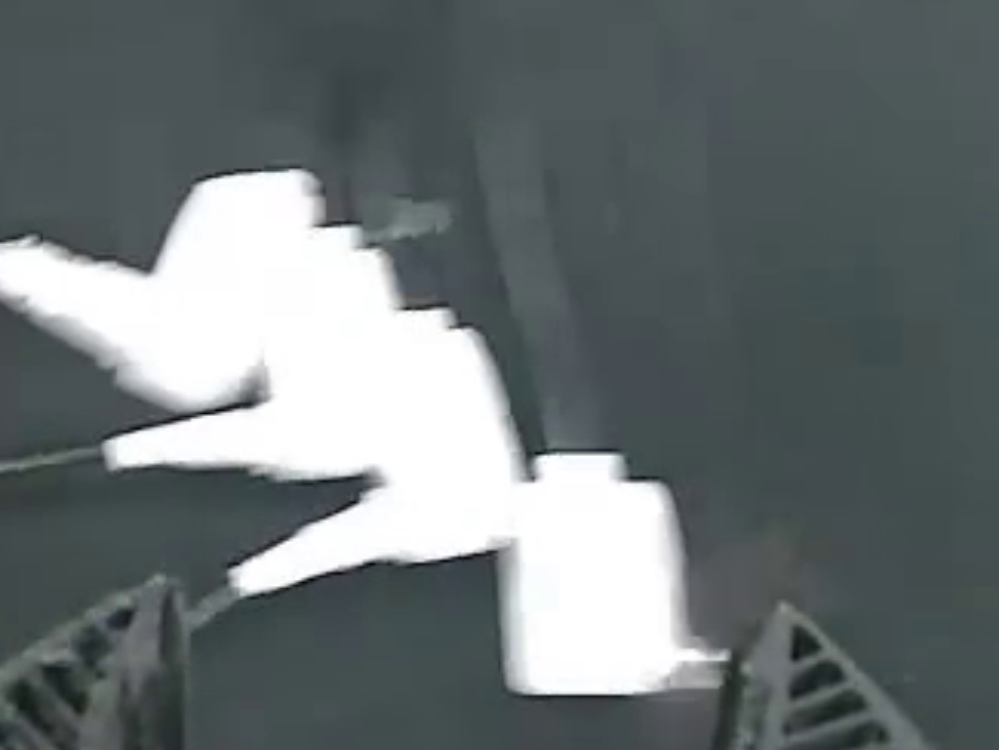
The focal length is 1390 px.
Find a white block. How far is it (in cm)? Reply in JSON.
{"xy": [591, 570], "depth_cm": 32.8}
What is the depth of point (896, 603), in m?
0.34
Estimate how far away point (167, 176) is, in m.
0.33
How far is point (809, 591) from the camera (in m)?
0.34
